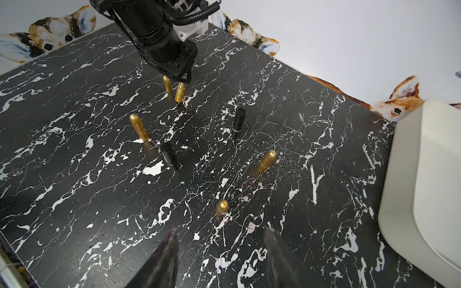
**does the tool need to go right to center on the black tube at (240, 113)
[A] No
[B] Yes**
B

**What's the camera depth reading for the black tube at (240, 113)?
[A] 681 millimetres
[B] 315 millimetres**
B

